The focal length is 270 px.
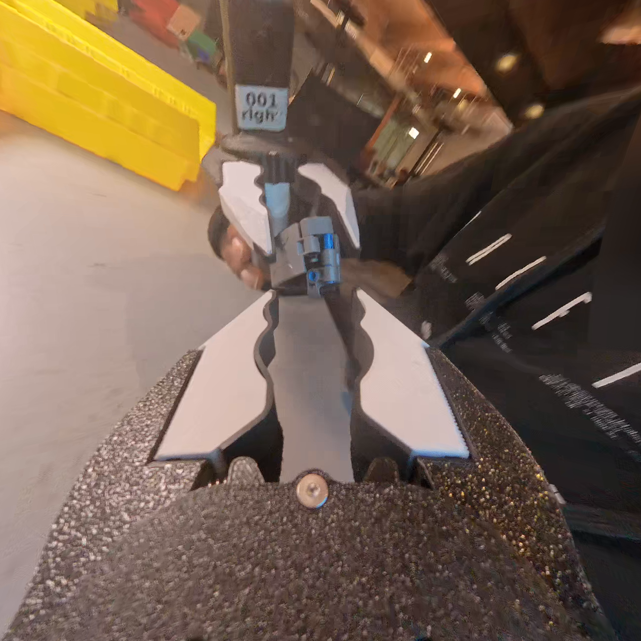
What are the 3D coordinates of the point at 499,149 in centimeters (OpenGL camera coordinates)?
(20.3, 19.3, -30.4)

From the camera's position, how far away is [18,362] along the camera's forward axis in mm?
148

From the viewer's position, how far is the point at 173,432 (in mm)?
67

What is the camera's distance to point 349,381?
29.3 cm

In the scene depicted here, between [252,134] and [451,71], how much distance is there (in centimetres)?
589.0

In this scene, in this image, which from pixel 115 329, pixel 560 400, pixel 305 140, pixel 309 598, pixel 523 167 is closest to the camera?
pixel 309 598

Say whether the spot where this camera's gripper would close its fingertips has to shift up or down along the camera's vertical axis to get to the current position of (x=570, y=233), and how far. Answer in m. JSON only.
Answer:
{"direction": "up", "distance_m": 0.053}

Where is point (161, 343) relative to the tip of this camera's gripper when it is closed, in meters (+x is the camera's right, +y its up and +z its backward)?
(-0.121, -0.032, -0.052)

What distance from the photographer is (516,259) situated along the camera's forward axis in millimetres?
230

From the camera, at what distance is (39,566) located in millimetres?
102

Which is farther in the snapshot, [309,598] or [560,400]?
[560,400]

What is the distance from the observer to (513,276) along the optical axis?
0.722 ft

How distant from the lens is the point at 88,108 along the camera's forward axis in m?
0.313

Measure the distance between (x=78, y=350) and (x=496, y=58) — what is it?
17.204 ft

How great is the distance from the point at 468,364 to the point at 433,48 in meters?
6.109

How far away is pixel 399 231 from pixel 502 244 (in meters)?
0.159

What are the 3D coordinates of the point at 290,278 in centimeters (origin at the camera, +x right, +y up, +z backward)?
(-1.5, 2.1, -13.5)

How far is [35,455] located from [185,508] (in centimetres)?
13.5

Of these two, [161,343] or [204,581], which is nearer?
[204,581]

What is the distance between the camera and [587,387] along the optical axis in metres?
0.157

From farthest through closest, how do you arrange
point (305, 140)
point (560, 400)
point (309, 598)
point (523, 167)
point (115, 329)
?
point (305, 140), point (523, 167), point (115, 329), point (560, 400), point (309, 598)

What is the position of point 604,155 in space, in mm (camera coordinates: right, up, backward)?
(236, 137, -223)

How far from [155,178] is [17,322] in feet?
0.974

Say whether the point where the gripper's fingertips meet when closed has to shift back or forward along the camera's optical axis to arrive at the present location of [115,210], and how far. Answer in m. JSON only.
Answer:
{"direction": "forward", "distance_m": 0.137}

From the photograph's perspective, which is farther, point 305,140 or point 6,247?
point 305,140

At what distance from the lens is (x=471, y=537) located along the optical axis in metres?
0.046

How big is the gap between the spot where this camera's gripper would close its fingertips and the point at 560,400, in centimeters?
15.9
